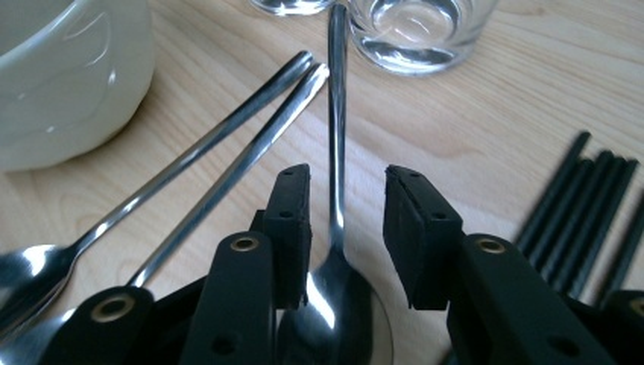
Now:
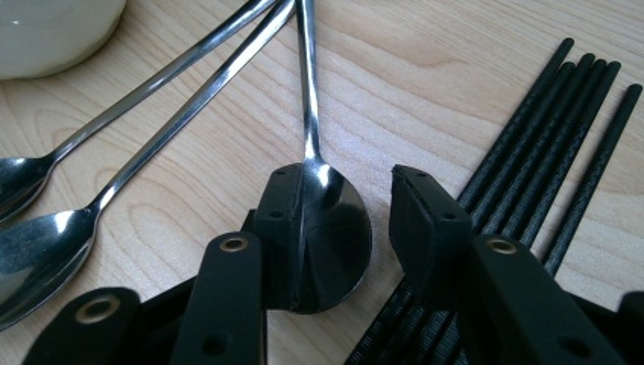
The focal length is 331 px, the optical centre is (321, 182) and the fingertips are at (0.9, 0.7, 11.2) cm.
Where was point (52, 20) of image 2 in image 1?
[82, 120]
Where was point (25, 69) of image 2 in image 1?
[52, 161]
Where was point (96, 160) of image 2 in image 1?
[118, 252]
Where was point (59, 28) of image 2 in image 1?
[88, 124]
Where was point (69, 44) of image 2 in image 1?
[94, 136]
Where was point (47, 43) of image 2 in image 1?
[76, 138]
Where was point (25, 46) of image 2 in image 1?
[55, 144]
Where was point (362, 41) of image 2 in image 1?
[379, 128]
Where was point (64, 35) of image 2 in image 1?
[92, 129]
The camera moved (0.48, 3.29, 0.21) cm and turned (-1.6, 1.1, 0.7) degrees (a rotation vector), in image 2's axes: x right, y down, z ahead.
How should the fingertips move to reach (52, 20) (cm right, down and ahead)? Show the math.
Same point in image 1: (82, 120)
Lens distortion: small
With the camera's turn undone = (82, 120) rotated by (1.6, -1.1, -0.7) degrees = (70, 112)
Parallax in y = 112 - 20 = 92 px
Pixels from centre = 112 - 182 = -70 px
Depth = (focal length * move down - pixels from centre * move ahead) / parallax = (331 * 3.29 - (-70) * 0.21) / 92 = (1088.99 - (-14.7)) / 92 = 1103.69 / 92 = 12.0 cm
Right of the camera = (x - centre x) * depth / focal length = (52 - 321) * 12.0 / 331 = -9.8 cm
Down from the camera = (y - centre y) * depth / focal length = (20 - 182) * 12.0 / 331 = -5.9 cm
From the fingertips = (right, down, depth) - fingertips = (-9.8, -5.9, 12.0) - (0.9, 0.7, 11.2) = (-10.7, -6.6, 0.8) cm
Is that point where the fingertips would close? no
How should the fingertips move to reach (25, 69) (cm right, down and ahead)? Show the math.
Same point in image 1: (52, 161)
Lens distortion: small
With the camera's turn undone = (52, 161) rotated by (1.6, -1.1, -0.7) degrees = (40, 155)
Parallax in y = 155 - 69 = 86 px
Pixels from centre = 155 - 182 = -27 px
Depth = (focal length * move down - pixels from centre * move ahead) / parallax = (331 * 3.29 - (-27) * 0.21) / 86 = (1088.99 - (-5.67)) / 86 = 1094.66 / 86 = 12.7 cm
Right of the camera: about -11.5 cm
Down from the camera: about -4.4 cm
From the fingertips = (right, down, depth) - fingertips = (-11.5, -4.4, 12.7) - (0.9, 0.7, 11.2) = (-12.4, -5.1, 1.5) cm
Is that point where the fingertips would close? no
